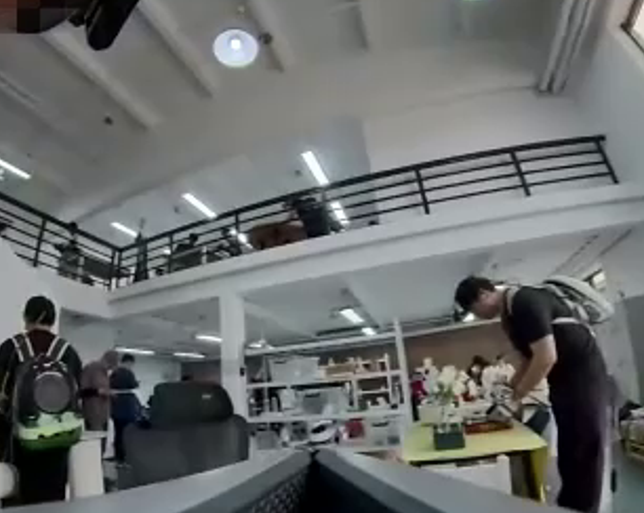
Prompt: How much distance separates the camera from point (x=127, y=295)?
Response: Approximately 450 cm.

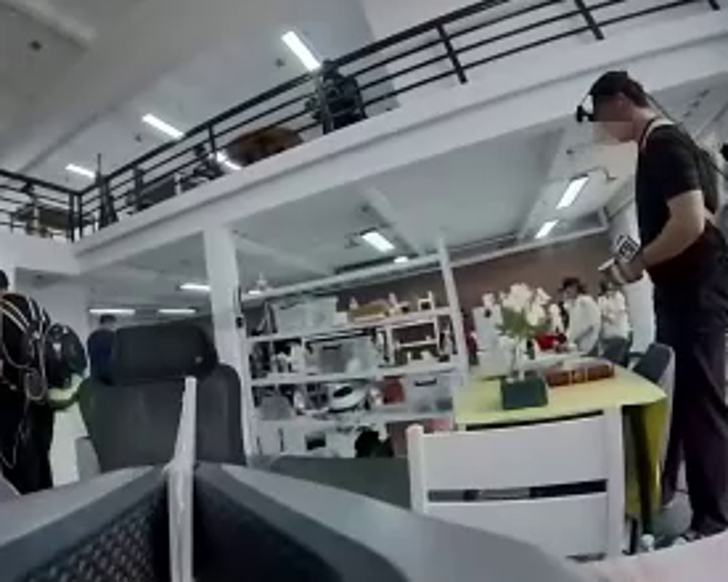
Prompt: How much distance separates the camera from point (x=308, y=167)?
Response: Approximately 355 cm.

